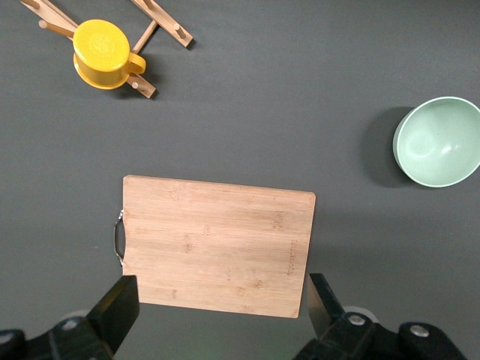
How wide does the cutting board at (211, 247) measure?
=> About 32.5 cm
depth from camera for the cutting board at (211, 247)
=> About 51.6 cm
